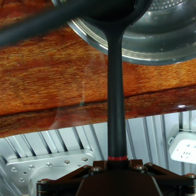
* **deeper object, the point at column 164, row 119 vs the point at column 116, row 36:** the point at column 164, row 119
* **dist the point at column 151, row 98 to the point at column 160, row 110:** 40 millimetres
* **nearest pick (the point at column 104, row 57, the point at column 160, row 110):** the point at column 104, row 57
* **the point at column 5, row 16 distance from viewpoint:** 417 millimetres
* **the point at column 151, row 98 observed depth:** 504 millimetres
